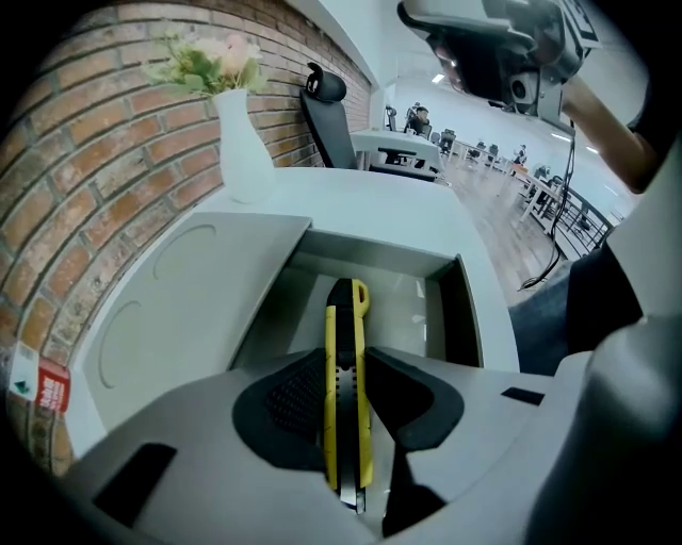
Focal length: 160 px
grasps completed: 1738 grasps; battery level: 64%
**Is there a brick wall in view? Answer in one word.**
Yes

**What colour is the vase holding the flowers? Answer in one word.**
White

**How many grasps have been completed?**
1738 grasps have been completed.

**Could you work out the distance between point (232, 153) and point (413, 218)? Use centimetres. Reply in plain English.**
roughly 31.9 centimeters

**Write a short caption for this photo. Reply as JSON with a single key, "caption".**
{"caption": "A gripper holds a utility knife over an open box on a table beside a brick wall."}

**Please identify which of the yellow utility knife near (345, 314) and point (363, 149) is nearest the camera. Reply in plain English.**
The yellow utility knife near (345, 314) is the nearer one.

